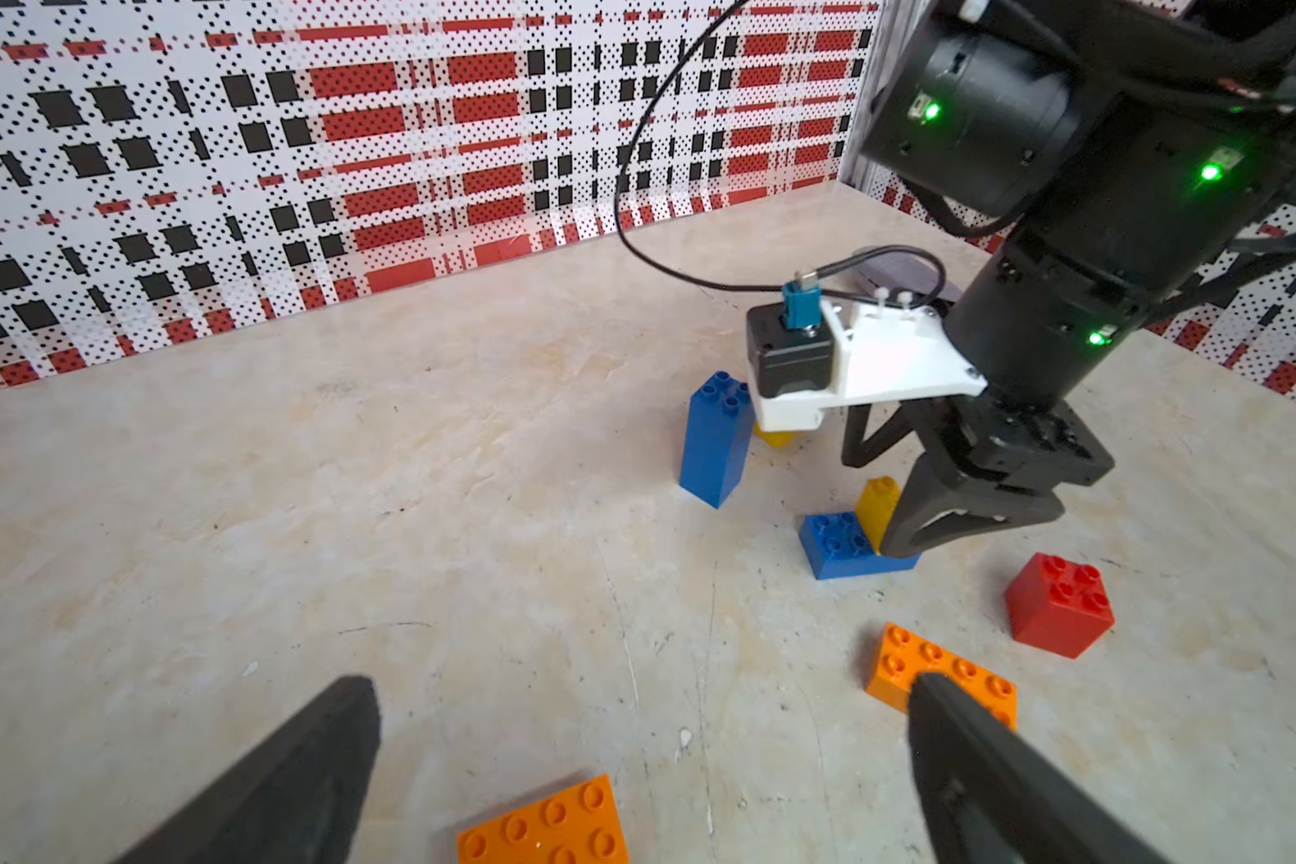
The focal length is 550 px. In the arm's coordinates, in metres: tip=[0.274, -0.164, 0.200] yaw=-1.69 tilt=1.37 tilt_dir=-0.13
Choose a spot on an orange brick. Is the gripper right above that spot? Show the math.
Orange brick: at (544, 833)
Spot straight below the gripper: below the image
Offset right in the image ≈ -0.029 m
Offset up in the image ≈ 0.027 m
Image right, in the arm's axes = (cos(yaw), sin(yaw)) = (cos(-1.69), sin(-1.69)) = (-0.119, -0.993)
Image up, in the arm's axes = (-sin(yaw), cos(yaw)) = (0.993, -0.119)
Move = offset right × image right + offset up × image up = -0.029 × (-0.119, -0.993) + 0.027 × (0.993, -0.119) = (0.030, 0.026) m
New position = tip + move = (0.274, -0.164) + (0.030, 0.026) = (0.304, -0.138) m
Distance to move = √(0.030² + 0.026²) = 0.040 m
Lined up (within 0.02 m)? 0.040 ≥ 0.02, so no
